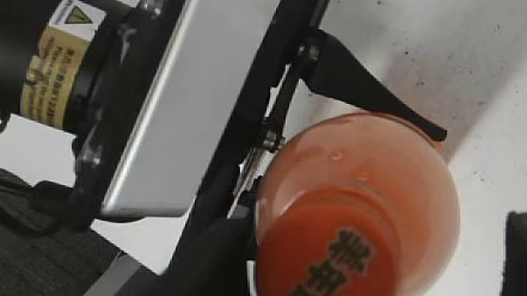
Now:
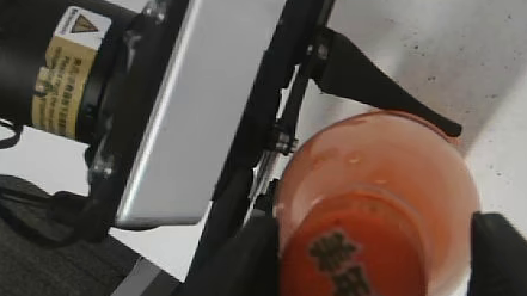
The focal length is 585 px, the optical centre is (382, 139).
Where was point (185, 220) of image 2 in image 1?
[171, 212]
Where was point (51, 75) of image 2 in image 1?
[43, 65]
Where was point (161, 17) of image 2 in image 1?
[158, 12]
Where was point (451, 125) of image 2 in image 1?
[435, 130]
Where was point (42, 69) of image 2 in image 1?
[34, 58]
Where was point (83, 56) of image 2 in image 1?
[75, 47]
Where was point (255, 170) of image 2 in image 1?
[241, 166]
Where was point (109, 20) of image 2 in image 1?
[103, 13]
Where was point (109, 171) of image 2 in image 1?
[97, 161]
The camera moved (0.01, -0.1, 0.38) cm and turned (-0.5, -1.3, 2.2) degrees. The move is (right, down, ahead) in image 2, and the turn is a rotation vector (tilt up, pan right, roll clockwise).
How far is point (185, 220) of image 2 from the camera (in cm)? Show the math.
In image 1: (171, 212)
Lens distortion: small
Corrected for the turn = (171, 212) rotated by (0.5, 1.3, -2.2) degrees = (189, 214)
Shift in y = 214 − 220 = -6 px, too small to triangulate
Depth by eye ≈ 15.9 cm
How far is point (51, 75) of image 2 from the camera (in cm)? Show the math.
In image 1: (43, 65)
Lens distortion: small
Corrected for the turn = (43, 65) rotated by (0.5, 1.3, -2.2) degrees = (58, 73)
Shift in x = 58 − 51 = 7 px, too small to triangulate
Depth by eye ≈ 20.1 cm
